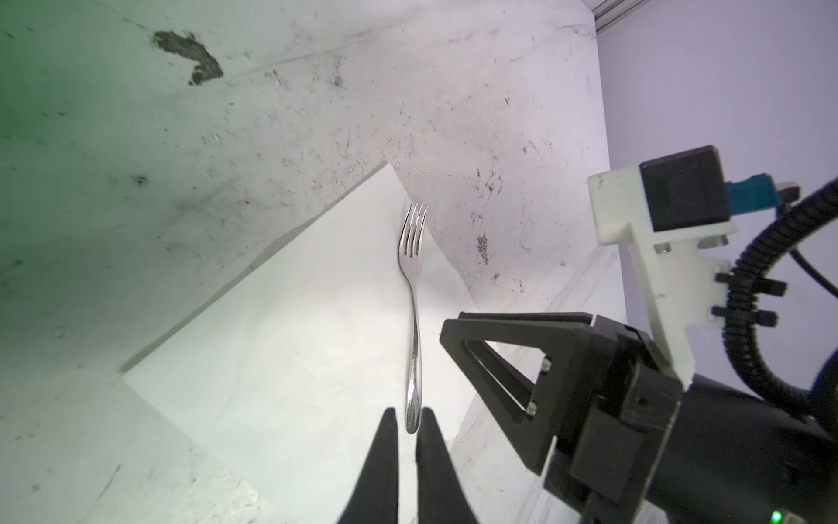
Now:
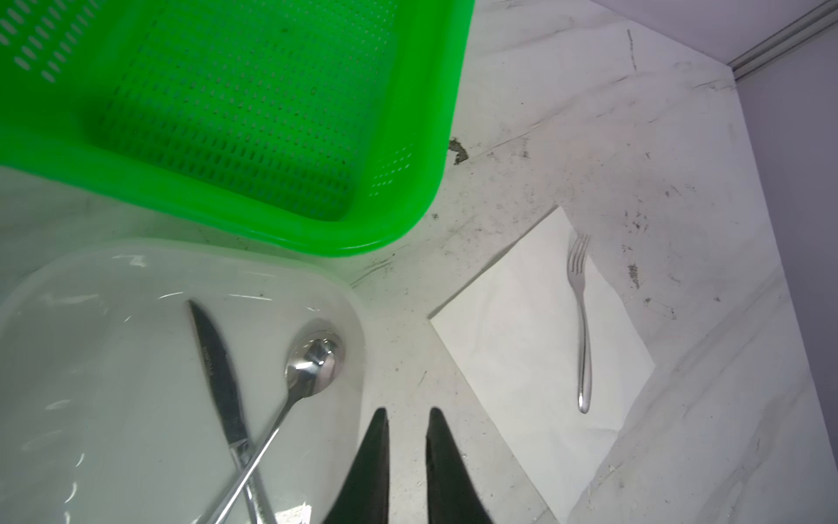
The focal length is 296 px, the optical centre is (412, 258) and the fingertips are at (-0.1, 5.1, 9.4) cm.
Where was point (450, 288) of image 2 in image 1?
[178, 309]
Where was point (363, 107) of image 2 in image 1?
out of view
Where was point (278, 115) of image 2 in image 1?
out of view
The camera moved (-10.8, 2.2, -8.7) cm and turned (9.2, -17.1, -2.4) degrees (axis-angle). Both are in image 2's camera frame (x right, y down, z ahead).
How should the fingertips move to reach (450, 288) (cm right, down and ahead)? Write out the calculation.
Same point in image 1: (178, 309)
Lens distortion: small
With the camera's turn undone = (178, 309) rotated by (-9.2, 17.1, 2.4) degrees = (289, 340)
Shift in x = 289 - 450 = -161 px
Pixels from centre = 289 - 412 = -123 px
Depth = (focal length * move right - pixels from centre * move ahead) / shift = (296 * (-10.8) - (-123) * (-8.7)) / (-161) = (-3196.8 - 1070.1) / (-161) = -4266.9 / (-161) = 26.5 cm
Right of the camera ~ 3.4 cm
Down from the camera ~ 2.5 cm
From the fingertips = (right, down, depth) - fingertips = (3.4, 2.5, 26.5) - (-0.1, 5.1, 9.4) = (3.5, -2.6, 17.1) cm
Between the fingers? no
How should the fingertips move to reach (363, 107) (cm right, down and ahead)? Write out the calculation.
Same point in image 1: out of view, so can't triangulate
Depth by eye ~ 26.7 cm
Right of the camera ~ -4.5 cm
Down from the camera ~ -12.8 cm
From the fingertips = (right, down, depth) - fingertips = (-4.5, -12.8, 26.7) - (-0.1, 5.1, 9.4) = (-4.4, -17.9, 17.3) cm
Between the fingers? no
